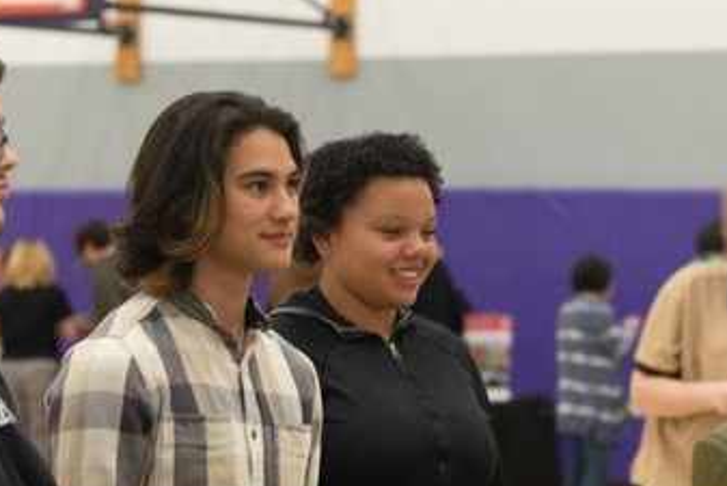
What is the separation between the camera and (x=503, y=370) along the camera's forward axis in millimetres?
14197

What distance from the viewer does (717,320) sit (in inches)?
242

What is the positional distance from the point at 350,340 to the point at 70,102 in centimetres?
1370

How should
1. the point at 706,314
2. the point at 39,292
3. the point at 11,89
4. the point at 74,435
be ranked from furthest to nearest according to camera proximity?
the point at 11,89, the point at 39,292, the point at 706,314, the point at 74,435

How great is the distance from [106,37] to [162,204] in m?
14.0

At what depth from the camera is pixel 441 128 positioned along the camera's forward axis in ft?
51.9

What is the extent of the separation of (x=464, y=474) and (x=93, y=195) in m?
13.2

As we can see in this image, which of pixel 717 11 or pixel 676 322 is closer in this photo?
pixel 676 322

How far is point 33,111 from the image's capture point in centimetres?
1742

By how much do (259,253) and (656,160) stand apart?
39.1ft

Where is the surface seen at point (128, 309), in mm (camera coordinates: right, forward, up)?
(-342, 3353, -98)

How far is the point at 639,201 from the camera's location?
14.7 m

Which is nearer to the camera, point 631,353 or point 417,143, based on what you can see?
point 417,143

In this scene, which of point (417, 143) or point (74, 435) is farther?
point (417, 143)

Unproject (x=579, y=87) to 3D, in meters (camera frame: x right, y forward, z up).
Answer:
(1.45, 15.32, 1.04)

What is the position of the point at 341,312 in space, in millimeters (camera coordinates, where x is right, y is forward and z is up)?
(-36, 3823, -115)

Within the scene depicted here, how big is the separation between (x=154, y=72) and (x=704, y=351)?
1117 cm

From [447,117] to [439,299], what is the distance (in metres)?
5.16

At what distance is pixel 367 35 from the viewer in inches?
635

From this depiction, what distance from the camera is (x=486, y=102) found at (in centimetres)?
1566

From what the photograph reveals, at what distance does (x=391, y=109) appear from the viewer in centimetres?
1597

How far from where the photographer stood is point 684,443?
606 cm

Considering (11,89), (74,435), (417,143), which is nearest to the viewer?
(74,435)
